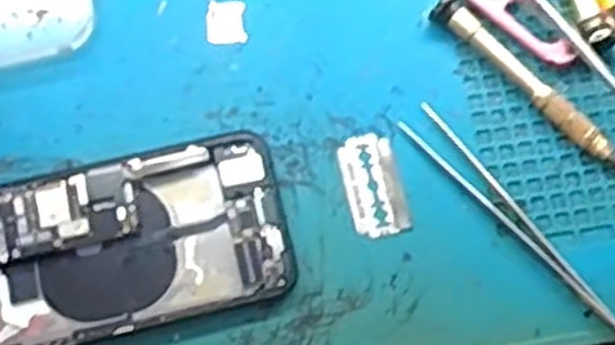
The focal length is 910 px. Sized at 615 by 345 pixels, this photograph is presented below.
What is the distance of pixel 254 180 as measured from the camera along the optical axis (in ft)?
1.194

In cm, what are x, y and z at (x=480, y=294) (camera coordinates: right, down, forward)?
(6.7, 4.8, 35.3)

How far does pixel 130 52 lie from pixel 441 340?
17.4 cm

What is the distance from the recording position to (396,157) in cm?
37.2

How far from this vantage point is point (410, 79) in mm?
382

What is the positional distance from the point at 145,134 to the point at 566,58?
0.177 m

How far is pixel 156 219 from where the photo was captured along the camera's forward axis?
0.362 metres

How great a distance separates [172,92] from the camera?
380 mm

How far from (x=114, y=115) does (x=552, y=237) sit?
0.609 ft

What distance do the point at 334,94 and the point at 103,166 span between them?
9.9cm

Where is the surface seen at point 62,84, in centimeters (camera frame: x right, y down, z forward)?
(-10.1, -3.7, 38.1)

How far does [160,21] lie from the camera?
389mm

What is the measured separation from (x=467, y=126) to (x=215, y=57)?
0.109 meters

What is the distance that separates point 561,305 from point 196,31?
0.188 meters

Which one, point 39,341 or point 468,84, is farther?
point 468,84

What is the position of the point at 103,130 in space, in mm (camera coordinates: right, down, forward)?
(-84, -17, 377)

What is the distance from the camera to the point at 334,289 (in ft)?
1.164

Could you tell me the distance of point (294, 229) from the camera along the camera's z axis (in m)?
0.361

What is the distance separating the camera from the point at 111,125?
14.88 inches
